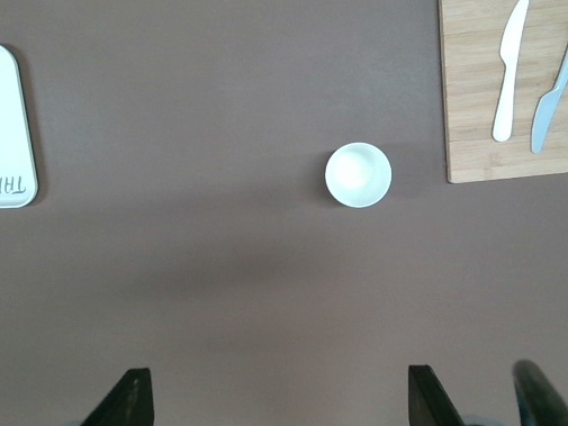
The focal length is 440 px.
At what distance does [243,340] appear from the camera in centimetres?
63.9

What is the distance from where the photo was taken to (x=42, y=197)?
24.70 inches

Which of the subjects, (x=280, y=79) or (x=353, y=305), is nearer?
(x=280, y=79)

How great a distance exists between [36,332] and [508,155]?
0.719 metres

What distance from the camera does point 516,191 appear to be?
1.857 ft

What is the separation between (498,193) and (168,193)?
1.478 feet

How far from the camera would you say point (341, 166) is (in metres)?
0.572

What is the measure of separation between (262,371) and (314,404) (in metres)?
0.093

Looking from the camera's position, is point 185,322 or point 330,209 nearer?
point 330,209

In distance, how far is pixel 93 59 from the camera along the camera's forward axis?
23.09 inches

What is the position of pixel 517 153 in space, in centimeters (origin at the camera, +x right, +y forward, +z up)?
(30.4, 54.8, 7.8)

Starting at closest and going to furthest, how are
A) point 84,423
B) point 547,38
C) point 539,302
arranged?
point 84,423 → point 547,38 → point 539,302

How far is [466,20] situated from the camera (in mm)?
526

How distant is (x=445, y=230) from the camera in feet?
1.918

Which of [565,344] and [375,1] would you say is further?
[565,344]

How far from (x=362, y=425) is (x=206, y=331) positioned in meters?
0.276

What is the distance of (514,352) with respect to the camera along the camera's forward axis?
1.990 ft

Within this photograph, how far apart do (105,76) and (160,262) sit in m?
0.262

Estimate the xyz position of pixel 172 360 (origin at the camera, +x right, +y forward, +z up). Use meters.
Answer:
(-0.165, 0.655, -0.220)

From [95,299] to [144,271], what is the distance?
89 millimetres

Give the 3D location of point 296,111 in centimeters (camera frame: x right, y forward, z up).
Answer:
(1.7, 57.5, 13.3)

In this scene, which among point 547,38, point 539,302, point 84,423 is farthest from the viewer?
point 539,302

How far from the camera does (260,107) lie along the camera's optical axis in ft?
1.897
